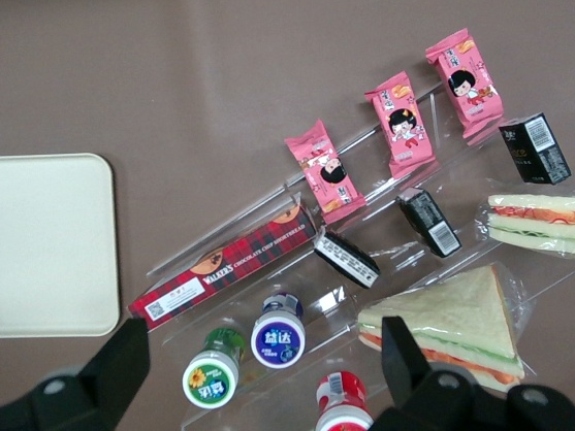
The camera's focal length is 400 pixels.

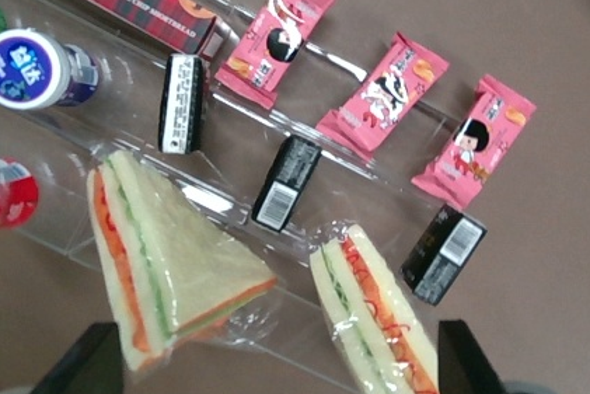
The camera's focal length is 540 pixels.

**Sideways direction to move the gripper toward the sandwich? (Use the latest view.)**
Left

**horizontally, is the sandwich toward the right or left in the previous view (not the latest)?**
Right

